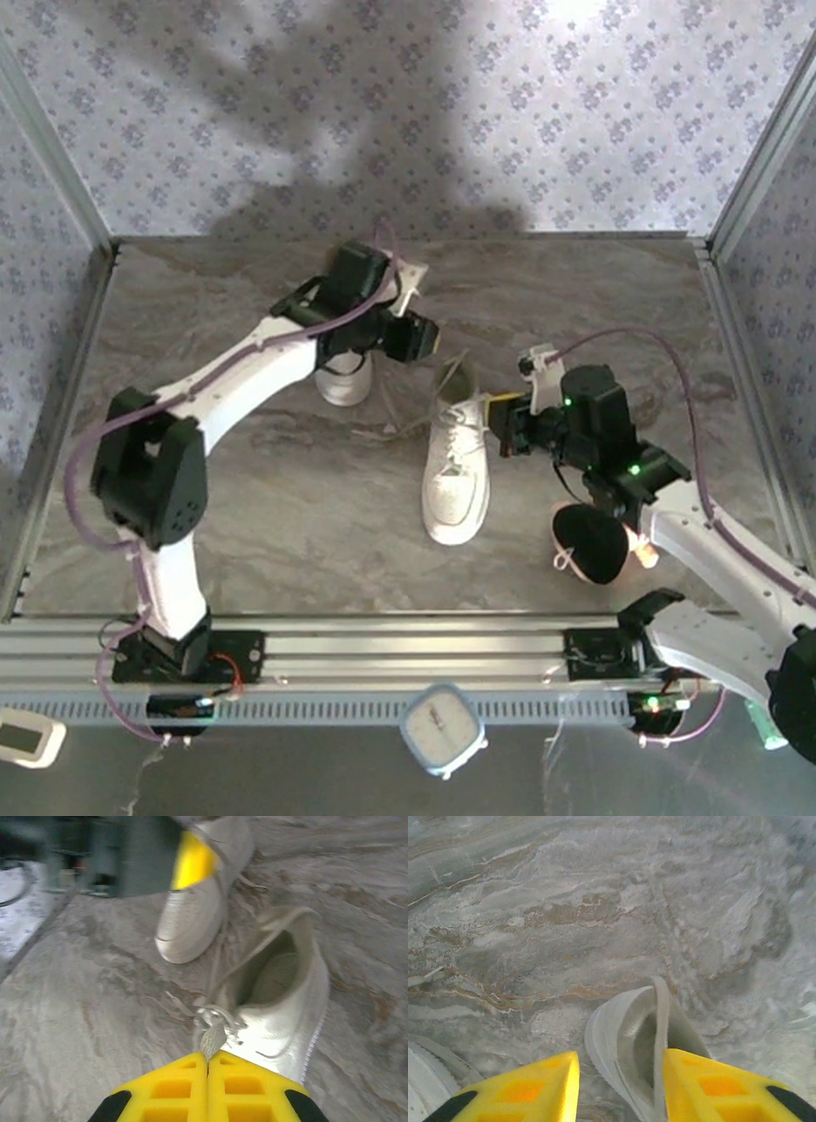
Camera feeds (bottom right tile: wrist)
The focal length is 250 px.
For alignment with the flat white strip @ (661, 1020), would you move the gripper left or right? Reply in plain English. To center on the flat white strip @ (661, 1020), the arm must translate right.
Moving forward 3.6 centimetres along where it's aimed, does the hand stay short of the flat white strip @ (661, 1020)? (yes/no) yes
